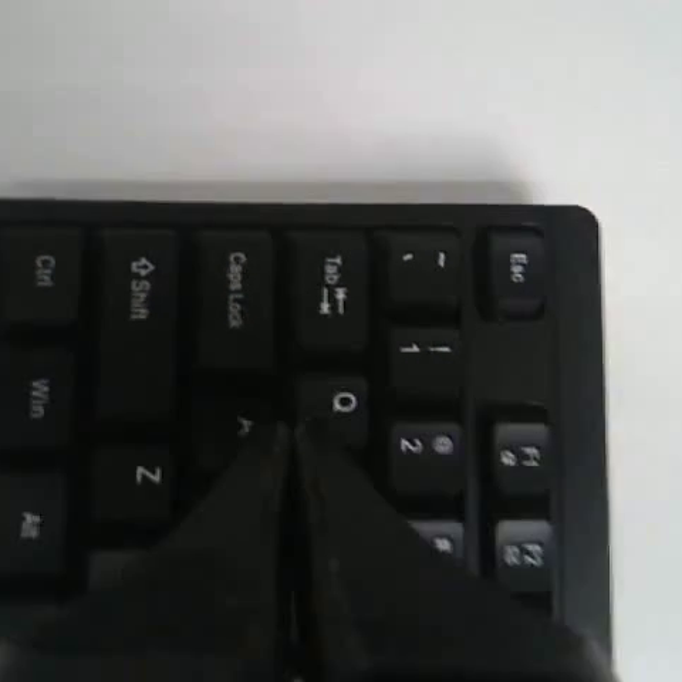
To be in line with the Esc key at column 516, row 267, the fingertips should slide 0.047 m right.
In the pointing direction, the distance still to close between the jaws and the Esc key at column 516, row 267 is 0.037 m.
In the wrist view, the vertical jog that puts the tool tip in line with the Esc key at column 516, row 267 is 0.032 m up.
